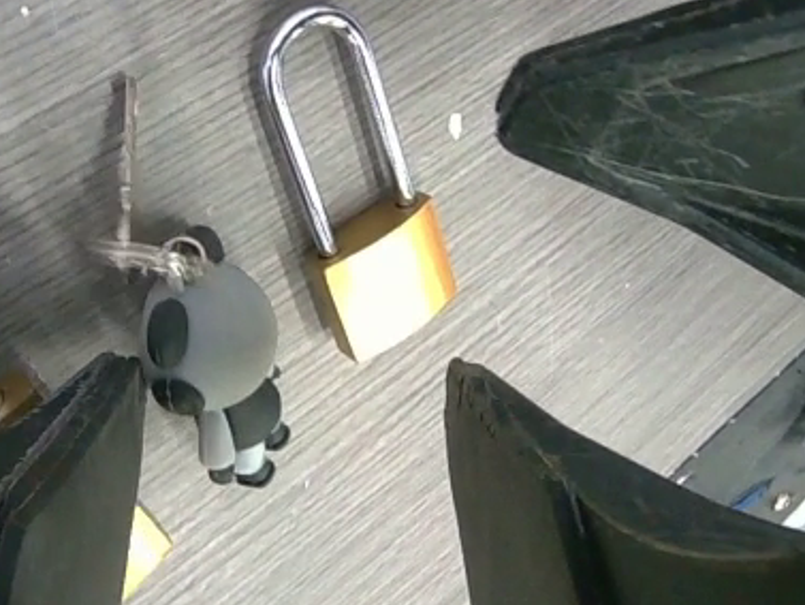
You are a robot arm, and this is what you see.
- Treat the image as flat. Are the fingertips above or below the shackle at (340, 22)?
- below
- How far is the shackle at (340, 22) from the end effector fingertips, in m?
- 0.065 m
